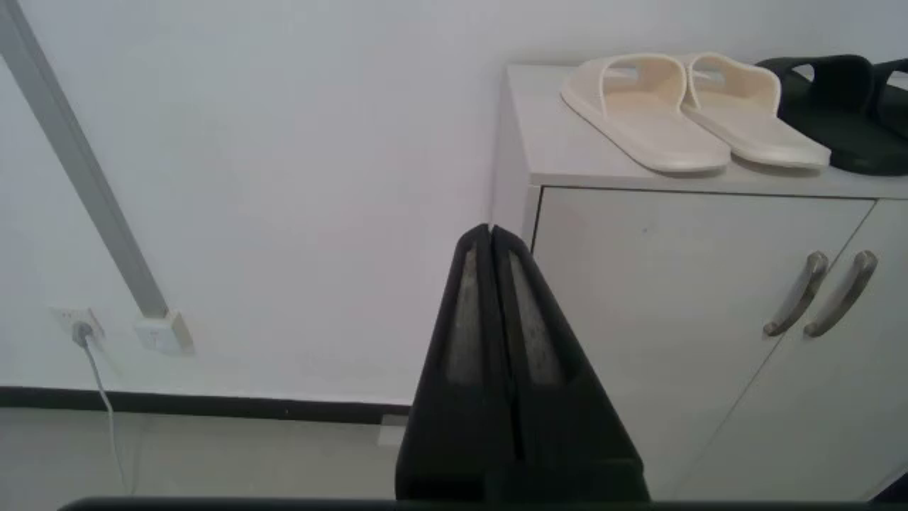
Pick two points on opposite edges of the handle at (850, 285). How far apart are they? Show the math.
Actual span ≈ 7.5 cm
Endpoints: (814, 337), (873, 254)
Apparent span = √((873 - 814)² + (337 - 254)²) = 102 px
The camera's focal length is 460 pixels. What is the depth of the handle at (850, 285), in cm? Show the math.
Distance from the camera = focal length · actual span / apparent span = 460 · 7.5 / 102 = 33.8 cm
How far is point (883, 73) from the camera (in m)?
0.327
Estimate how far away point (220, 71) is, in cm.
46.6
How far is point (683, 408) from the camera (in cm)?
41.7
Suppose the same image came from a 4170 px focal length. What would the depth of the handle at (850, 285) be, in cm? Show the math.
Distance from the camera = focal length · actual span / apparent span = 4170 · 7.5 / 102 = 306.6 cm
